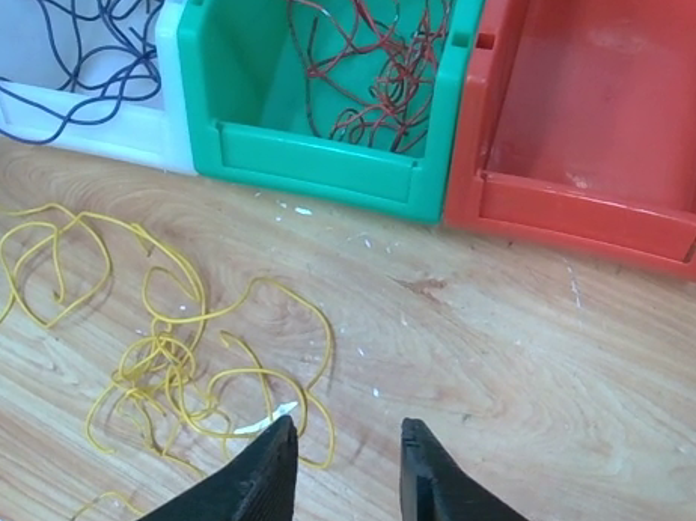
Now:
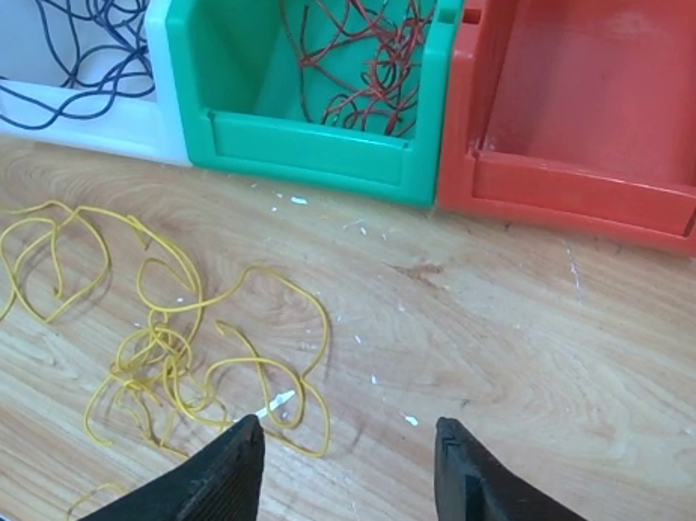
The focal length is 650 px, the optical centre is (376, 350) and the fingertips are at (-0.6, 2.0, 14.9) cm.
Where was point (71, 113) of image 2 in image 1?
[77, 119]
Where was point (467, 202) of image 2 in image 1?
[474, 221]
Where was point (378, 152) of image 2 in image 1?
[387, 169]
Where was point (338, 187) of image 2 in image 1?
[344, 201]
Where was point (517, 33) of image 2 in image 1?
[523, 50]
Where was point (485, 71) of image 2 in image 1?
[495, 93]
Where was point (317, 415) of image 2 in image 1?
[320, 427]
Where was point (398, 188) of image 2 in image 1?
[406, 206]
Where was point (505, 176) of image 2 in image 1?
[512, 198]
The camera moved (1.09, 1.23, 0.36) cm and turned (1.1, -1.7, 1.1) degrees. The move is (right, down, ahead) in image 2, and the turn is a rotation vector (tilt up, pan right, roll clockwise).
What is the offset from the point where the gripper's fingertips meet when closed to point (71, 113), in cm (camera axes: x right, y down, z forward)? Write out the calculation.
Same point in image 1: (77, 119)
Lens distortion: small
With the camera's turn undone = (77, 119) rotated by (-1.1, 1.7, -1.1) degrees = (98, 141)
Shift in y = 141 - 113 = 28 px
Pixels from centre = 141 - 350 = -209 px
Depth = (focal length · move down - pixels from centre · move ahead) / shift = (650 · 1.23 - (-209) · 0.36) / 28 = (799.5 - (-75.24)) / 28 = 874.74 / 28 = 31.2 cm
Right of the camera ≈ -14.8 cm
Down from the camera ≈ -11.5 cm
Offset = (right, down, depth) - fingertips = (-14.8, -11.5, 31.2) - (-0.6, 2.0, 14.9) = (-14.2, -13.5, 16.3) cm
Would closing now pinch that exact spot? no
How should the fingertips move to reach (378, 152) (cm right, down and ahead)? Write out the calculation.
Same point in image 1: (387, 169)
Lens distortion: small
With the camera's turn undone = (387, 169) rotated by (-1.1, 1.7, -1.1) degrees = (403, 182)
Shift in y = 182 - 152 = 30 px
Pixels from centre = 182 - 350 = -168 px
Depth = (focal length · move down - pixels from centre · move ahead) / shift = (650 · 1.23 - (-168) · 0.36) / 30 = (799.5 - (-60.48)) / 30 = 859.98 / 30 = 28.7 cm
Right of the camera = (x - centre x) · depth / focal length = (378 - 376) · 28.7 / 650 = 0.1 cm
Down from the camera = (y - centre y) · depth / focal length = (152 - 350) · 28.7 / 650 = -8.7 cm
Offset = (right, down, depth) - fingertips = (0.1, -8.7, 28.7) - (-0.6, 2.0, 14.9) = (0.7, -10.7, 13.8) cm
Would closing now pinch that exact spot? no
